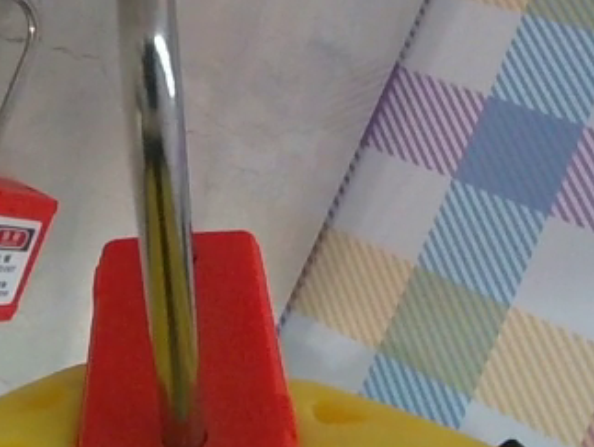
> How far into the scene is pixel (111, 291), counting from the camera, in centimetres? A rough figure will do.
9 centimetres from the camera.
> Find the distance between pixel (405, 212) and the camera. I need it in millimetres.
Pixel (405, 212) sits about 711 millimetres away.
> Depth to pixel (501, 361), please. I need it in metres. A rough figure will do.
Somewhere near 0.67 metres.
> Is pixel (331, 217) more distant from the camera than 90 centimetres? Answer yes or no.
No.
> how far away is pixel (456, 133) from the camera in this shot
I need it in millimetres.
About 712 millimetres.
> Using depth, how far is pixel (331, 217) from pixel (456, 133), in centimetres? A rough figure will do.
Close to 14 centimetres.
